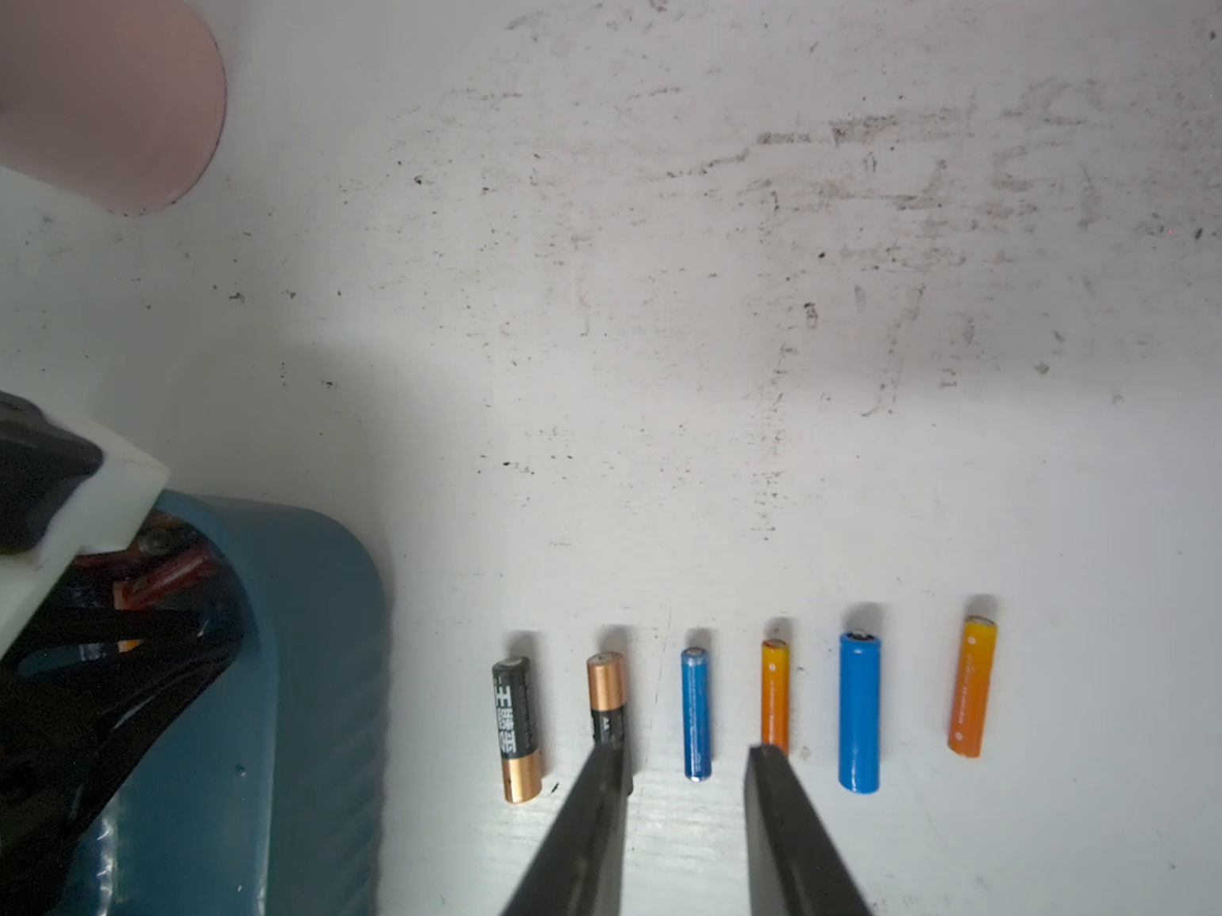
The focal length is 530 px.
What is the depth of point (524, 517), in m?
0.213
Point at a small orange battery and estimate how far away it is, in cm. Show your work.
Pixel: (979, 637)
Edges: (962, 755), (982, 618)
Size in pixels = √((982 - 962)² + (755 - 618)²) = 138 px
Real size ≈ 4.5 cm
Distance = focal length × real size / size in pixels = 530 × 4.5 / 138 = 17.3 cm
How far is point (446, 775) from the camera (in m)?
0.220
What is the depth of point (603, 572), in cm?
20.8
